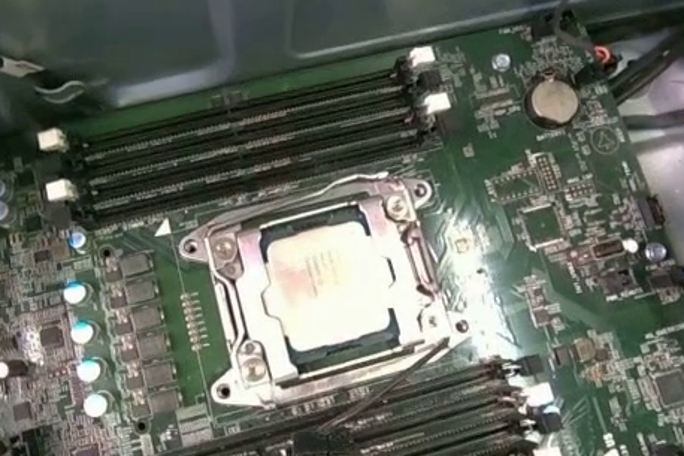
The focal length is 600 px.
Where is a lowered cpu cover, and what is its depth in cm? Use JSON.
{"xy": [409, 245], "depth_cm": 23.0}
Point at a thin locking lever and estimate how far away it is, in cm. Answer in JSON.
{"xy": [395, 380], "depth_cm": 22.2}
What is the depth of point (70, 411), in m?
0.216
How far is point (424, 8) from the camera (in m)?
0.231
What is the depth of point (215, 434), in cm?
21.7
